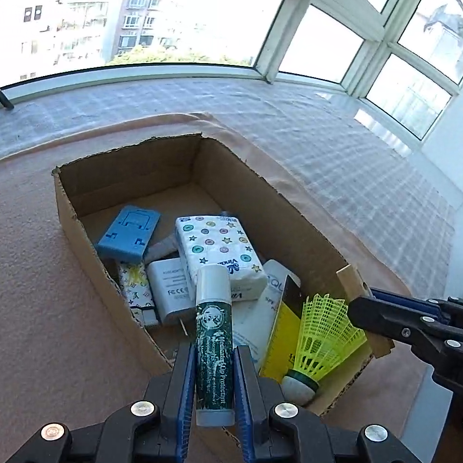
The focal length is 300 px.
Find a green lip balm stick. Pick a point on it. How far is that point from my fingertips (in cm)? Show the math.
Where the fingertips would meet: at (213, 351), depth ≈ 13.1 cm
Green lip balm stick: at (213, 350), depth ≈ 11.3 cm
Ahead = object depth − fingertip depth = 11.3 − 13.1 = -1.8 cm
Right of the fingertips ≈ 0.0 cm
Down from the fingertips ≈ -0.5 cm
Total distance = √(ahead² + right² + down²) = √((-1.8)² + 0.0² + (-0.5)²) = 1.9 cm
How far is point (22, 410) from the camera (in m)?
0.156
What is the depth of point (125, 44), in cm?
45.3
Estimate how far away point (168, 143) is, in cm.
26.8
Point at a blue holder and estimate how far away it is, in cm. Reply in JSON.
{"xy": [128, 232], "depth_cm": 23.7}
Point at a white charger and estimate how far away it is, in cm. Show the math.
Position in the image: (169, 290)
Edge pixels: (163, 259), (178, 319)
Span in the image = √((178 − 163)² + (319 − 259)²) = 62 px
Real span ≈ 4.8 cm
Distance = focal length × real span / span in the image = 300 × 4.8 / 62 = 23.2 cm
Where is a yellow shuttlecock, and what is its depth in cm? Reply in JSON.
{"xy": [323, 340], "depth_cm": 19.7}
